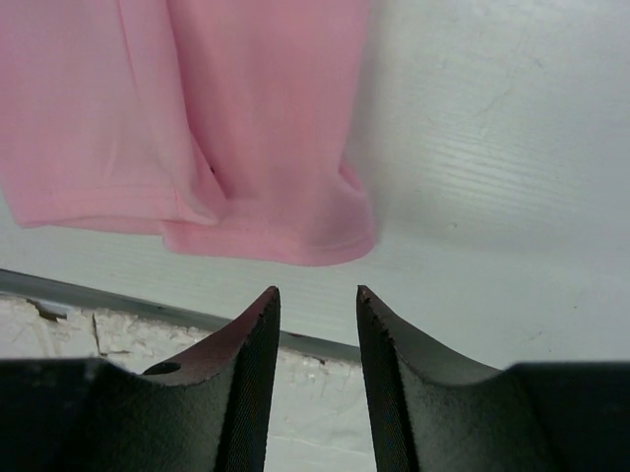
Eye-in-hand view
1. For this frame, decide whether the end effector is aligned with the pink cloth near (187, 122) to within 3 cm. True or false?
false
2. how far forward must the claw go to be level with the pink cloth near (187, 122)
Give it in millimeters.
Roughly 76 mm ahead of the tips.
